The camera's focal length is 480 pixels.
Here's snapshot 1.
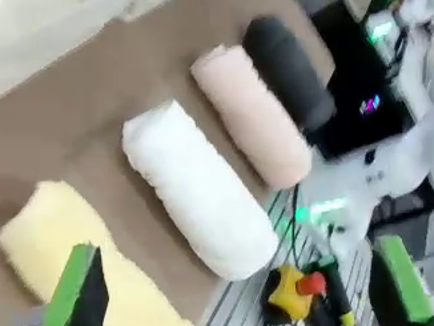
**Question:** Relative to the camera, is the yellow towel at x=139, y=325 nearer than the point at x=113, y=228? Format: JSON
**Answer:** {"result": true}

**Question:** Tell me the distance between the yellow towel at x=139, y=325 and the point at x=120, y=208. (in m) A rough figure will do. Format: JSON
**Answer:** {"result_m": 0.14}

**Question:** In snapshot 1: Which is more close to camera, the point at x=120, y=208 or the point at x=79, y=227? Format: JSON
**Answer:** {"result": "point at x=79, y=227"}

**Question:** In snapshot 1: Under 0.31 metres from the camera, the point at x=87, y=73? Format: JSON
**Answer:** {"result": false}

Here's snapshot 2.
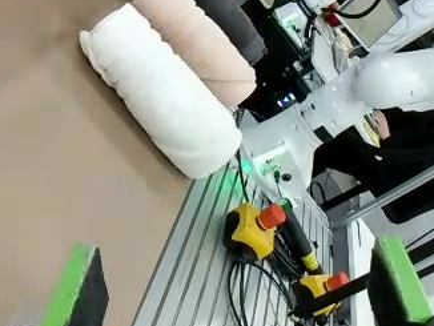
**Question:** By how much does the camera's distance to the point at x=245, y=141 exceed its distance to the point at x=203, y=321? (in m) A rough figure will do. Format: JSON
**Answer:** {"result_m": 0.41}

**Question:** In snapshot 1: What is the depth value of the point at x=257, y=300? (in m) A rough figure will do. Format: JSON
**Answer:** {"result_m": 0.82}

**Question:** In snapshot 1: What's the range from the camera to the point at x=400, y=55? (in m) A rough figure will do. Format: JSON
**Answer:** {"result_m": 2.02}

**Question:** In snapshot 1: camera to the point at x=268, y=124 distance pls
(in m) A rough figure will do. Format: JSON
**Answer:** {"result_m": 0.64}

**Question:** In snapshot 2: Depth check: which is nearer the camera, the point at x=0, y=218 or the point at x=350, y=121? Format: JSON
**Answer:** {"result": "point at x=0, y=218"}

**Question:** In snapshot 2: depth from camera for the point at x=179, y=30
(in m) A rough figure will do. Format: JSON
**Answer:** {"result_m": 0.65}

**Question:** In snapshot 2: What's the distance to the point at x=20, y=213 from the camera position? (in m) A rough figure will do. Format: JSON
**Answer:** {"result_m": 0.35}

